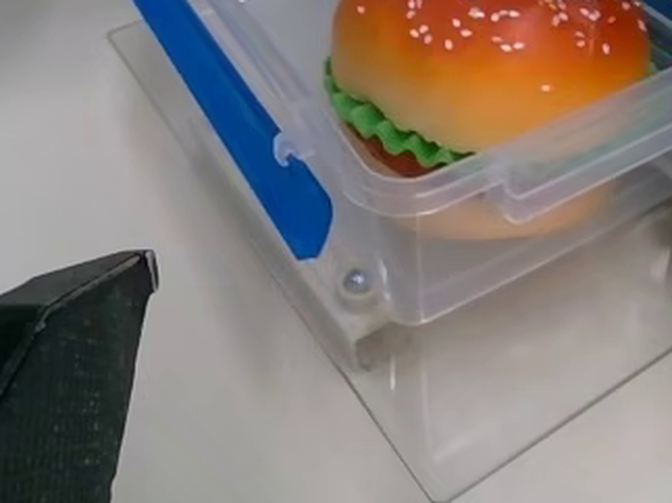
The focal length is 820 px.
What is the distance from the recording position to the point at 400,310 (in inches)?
9.90

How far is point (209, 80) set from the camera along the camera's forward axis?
0.824 feet

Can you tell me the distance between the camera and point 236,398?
267 millimetres

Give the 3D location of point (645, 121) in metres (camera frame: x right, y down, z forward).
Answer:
(0.081, -0.034, 0.208)

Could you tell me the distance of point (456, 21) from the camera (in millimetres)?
214

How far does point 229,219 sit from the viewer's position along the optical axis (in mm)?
313

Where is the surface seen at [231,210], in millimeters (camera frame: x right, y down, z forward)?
(-39, -16, 315)

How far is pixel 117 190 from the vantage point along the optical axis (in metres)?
0.33

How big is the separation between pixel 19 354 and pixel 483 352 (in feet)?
0.67

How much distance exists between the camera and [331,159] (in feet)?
0.66

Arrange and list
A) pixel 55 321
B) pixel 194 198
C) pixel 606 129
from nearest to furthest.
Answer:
pixel 55 321 < pixel 606 129 < pixel 194 198

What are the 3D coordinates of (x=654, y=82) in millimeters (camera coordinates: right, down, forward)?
(83, -44, 205)

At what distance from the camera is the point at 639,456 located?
0.765 ft

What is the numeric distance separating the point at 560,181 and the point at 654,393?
3.25 inches

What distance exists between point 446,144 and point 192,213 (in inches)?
4.98

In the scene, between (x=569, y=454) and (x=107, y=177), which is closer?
(x=569, y=454)

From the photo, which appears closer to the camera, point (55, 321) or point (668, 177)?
point (55, 321)

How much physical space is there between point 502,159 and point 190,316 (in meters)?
0.14

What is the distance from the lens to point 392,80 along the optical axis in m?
0.22

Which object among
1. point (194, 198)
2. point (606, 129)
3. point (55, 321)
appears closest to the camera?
point (55, 321)

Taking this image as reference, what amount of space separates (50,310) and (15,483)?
16mm

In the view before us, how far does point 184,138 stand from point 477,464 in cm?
17.9

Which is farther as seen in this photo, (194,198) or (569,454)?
(194,198)
